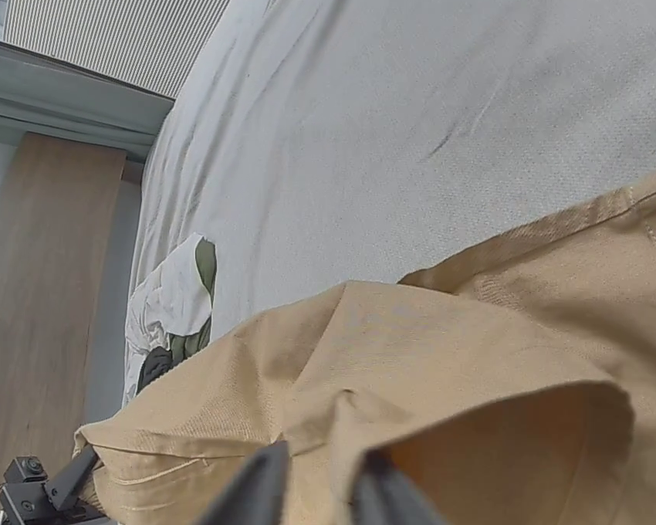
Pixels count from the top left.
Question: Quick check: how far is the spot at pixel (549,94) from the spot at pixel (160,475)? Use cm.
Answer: 31.6 centimetres.

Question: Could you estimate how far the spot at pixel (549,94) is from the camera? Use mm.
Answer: 183 millimetres.

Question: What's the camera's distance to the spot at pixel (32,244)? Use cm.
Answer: 101.9 centimetres.

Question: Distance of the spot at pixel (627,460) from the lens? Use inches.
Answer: 4.9 inches.

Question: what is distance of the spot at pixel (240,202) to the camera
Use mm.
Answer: 516 millimetres.

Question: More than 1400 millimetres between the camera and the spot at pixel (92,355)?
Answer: No.

